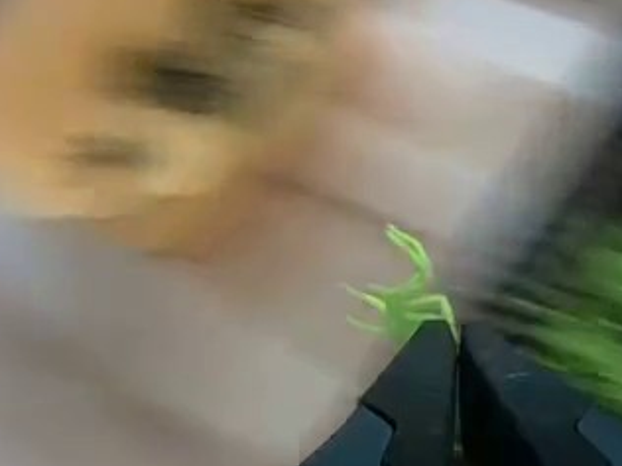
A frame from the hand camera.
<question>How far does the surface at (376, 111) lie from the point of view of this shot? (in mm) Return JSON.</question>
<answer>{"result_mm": 248}</answer>
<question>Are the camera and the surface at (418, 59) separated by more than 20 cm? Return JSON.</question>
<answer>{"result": true}</answer>
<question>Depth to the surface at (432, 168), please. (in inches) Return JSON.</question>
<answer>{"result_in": 9.1}</answer>
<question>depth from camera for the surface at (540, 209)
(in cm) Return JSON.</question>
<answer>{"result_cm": 21.1}</answer>
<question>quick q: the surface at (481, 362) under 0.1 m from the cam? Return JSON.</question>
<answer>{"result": true}</answer>
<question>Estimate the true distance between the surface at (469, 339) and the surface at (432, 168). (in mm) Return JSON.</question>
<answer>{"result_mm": 143}</answer>
